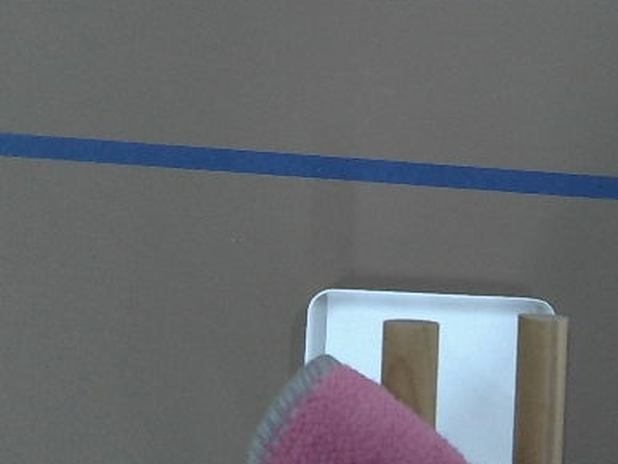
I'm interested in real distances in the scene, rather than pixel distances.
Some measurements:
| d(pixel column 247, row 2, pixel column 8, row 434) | 21.4cm. |
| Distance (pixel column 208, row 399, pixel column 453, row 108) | 16.6cm. |
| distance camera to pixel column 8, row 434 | 33.7cm. |
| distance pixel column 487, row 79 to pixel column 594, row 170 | 6.3cm. |
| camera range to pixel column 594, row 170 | 31.9cm. |
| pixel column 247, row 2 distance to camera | 33.2cm. |
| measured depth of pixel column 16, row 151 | 33.9cm. |
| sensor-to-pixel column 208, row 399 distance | 33.1cm. |
